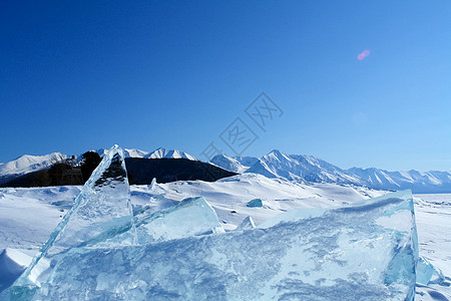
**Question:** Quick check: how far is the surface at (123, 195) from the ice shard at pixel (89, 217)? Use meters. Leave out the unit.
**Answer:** 0.16

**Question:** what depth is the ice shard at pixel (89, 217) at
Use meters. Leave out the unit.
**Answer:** 1.23

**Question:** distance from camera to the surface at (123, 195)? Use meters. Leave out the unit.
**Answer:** 1.24

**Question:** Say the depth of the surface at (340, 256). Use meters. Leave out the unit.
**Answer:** 1.21

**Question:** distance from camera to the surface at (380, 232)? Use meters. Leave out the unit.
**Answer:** 1.22

